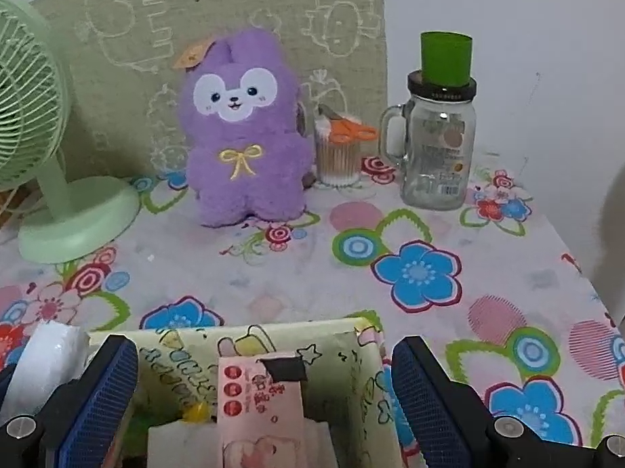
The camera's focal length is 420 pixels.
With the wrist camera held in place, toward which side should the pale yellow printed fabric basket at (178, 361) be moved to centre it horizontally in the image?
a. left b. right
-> b
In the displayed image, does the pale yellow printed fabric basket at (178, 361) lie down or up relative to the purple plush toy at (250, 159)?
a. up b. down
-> b
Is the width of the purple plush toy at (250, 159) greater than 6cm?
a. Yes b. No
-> a
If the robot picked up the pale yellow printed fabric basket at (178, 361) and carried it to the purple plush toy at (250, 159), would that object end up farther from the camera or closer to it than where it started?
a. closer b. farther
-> b
